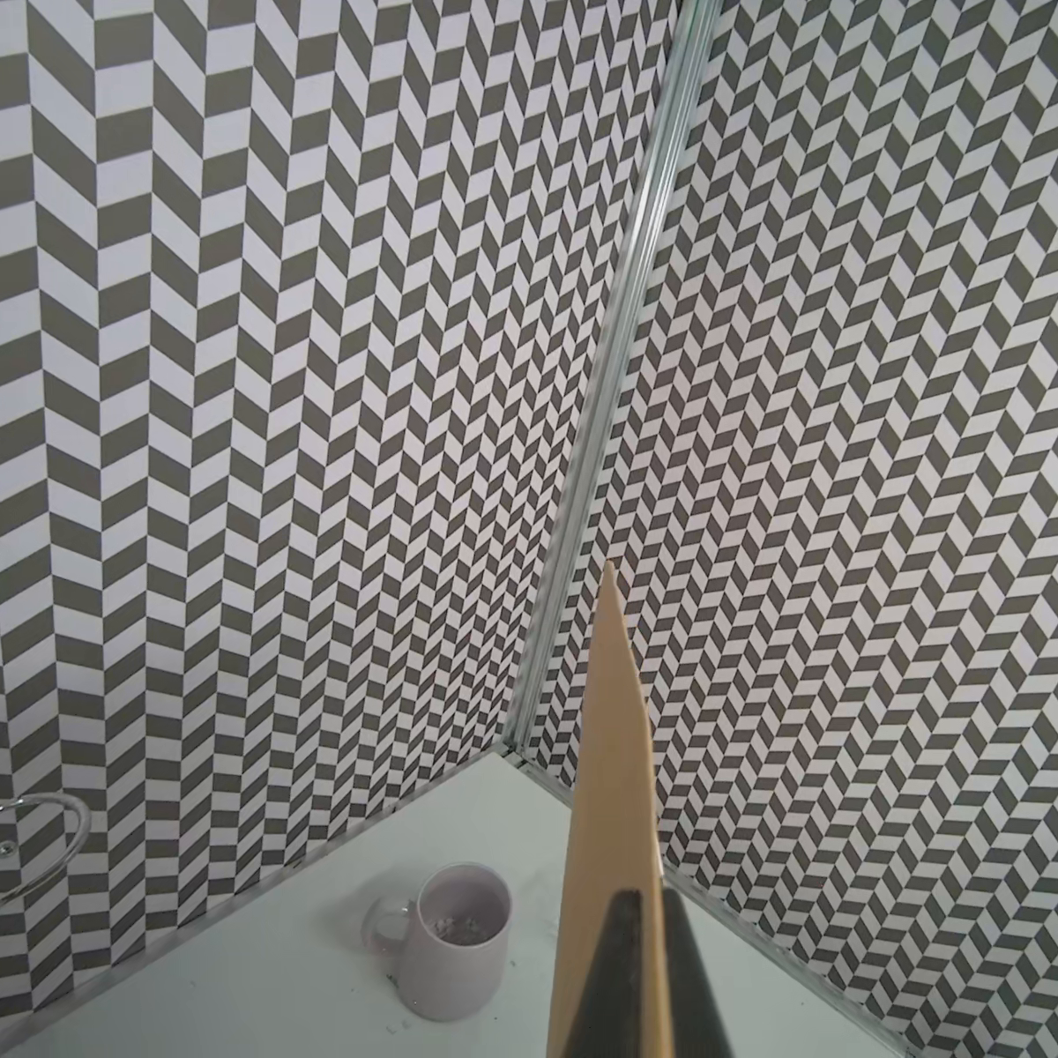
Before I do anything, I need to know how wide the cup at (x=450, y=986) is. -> 11.8 centimeters.
